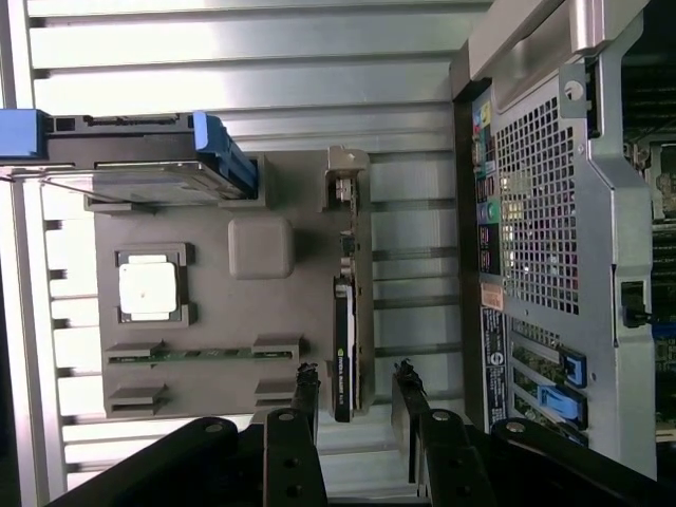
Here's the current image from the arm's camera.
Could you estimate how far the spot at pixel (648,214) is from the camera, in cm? 17.3 cm.
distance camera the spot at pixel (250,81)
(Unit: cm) Depth: 33.2 cm.
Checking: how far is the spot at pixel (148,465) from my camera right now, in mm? About 84 mm.
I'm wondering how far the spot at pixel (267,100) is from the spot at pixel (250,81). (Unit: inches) They're about 0.8 in apart.
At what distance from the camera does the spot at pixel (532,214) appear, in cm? I'd estimate 24.0 cm.
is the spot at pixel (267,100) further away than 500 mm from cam No.
